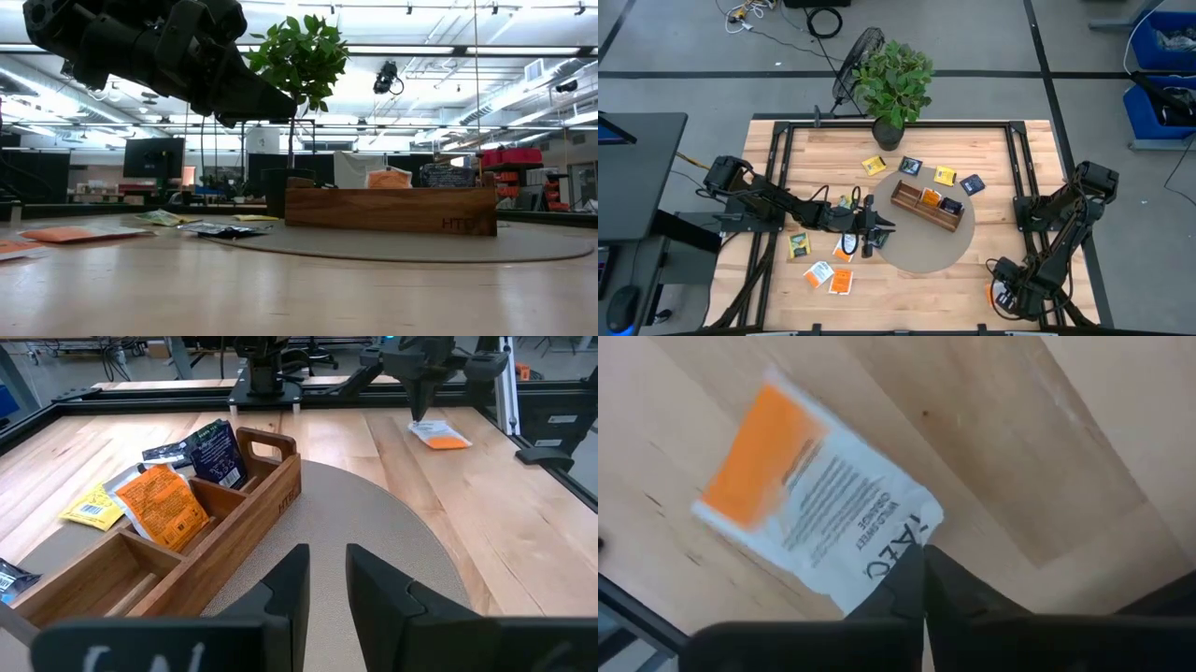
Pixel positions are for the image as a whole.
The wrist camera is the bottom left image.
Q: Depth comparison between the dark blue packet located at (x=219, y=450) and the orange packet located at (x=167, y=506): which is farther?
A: the dark blue packet
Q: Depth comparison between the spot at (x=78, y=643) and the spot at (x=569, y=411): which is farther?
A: the spot at (x=569, y=411)
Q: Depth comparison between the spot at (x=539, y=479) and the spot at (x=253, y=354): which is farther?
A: the spot at (x=253, y=354)
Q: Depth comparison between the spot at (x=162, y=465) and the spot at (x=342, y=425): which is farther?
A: the spot at (x=342, y=425)
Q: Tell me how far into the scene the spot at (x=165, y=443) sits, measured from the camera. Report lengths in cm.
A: about 44.2 centimetres
